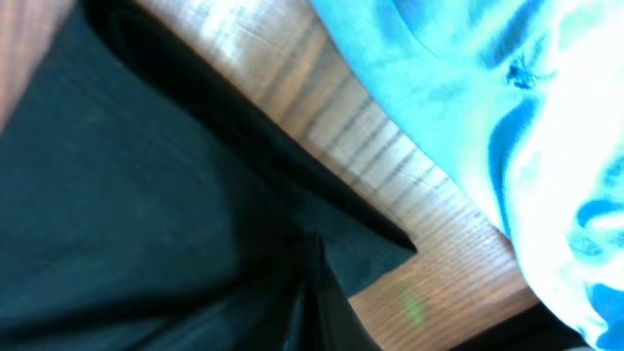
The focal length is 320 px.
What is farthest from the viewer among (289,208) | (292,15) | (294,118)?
(289,208)

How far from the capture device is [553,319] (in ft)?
0.620

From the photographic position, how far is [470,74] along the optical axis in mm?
107

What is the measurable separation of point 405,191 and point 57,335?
22.6cm

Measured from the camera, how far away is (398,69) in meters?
0.108

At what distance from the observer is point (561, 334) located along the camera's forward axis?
7.41 inches

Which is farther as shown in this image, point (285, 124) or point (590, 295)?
point (590, 295)

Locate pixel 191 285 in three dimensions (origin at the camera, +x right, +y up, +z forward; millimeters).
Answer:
(-66, -62, 177)

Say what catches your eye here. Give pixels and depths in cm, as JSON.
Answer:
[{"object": "small green glint", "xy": [414, 309], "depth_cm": 19.5}]

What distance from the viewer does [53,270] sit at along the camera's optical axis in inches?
6.47

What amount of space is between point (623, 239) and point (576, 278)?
2.8cm

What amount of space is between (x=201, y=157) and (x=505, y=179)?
124mm

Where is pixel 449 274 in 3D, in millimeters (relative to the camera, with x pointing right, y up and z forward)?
(79, -56, 177)

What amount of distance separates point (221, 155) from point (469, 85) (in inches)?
3.86

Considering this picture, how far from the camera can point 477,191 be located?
0.441 ft

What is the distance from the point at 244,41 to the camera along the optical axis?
110 millimetres

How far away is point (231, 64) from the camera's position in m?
0.114

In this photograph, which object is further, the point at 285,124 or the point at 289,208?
the point at 289,208
